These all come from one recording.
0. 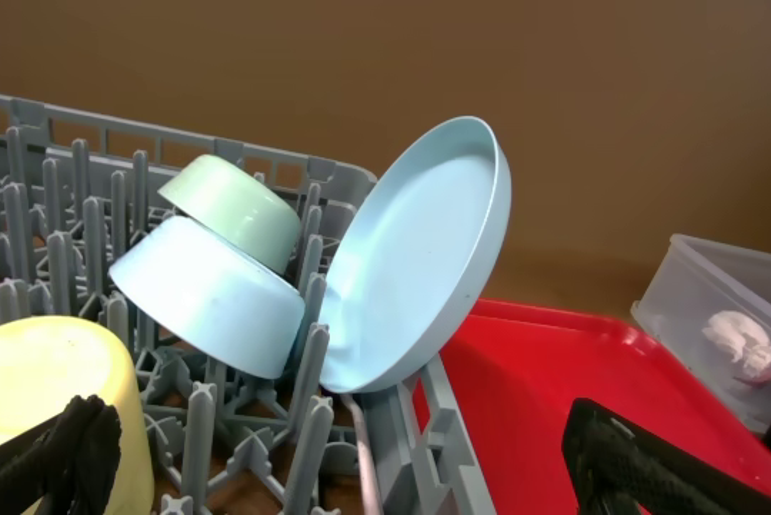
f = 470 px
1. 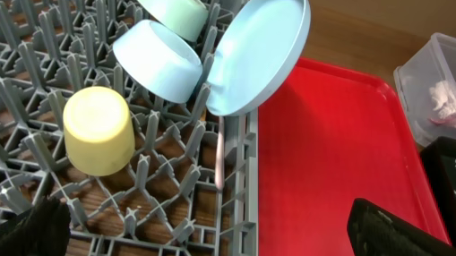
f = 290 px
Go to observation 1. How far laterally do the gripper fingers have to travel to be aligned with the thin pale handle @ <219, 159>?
Right 1.3 cm.
